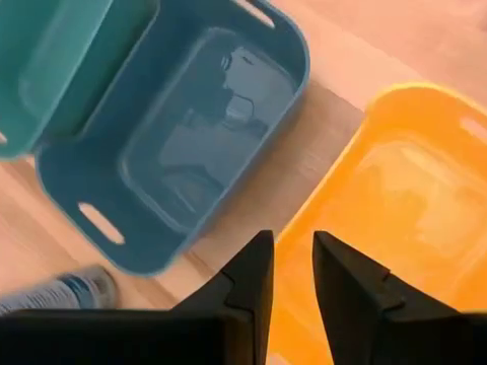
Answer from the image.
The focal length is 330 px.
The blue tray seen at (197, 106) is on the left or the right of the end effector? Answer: left
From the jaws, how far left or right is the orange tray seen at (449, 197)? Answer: 13.0 cm right
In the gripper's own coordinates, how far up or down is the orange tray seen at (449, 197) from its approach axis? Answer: 4.0 cm down
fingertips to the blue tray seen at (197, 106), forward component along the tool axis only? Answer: 21.0 cm
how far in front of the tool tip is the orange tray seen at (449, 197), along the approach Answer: 13.2 cm
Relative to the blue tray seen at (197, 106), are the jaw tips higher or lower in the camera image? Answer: lower
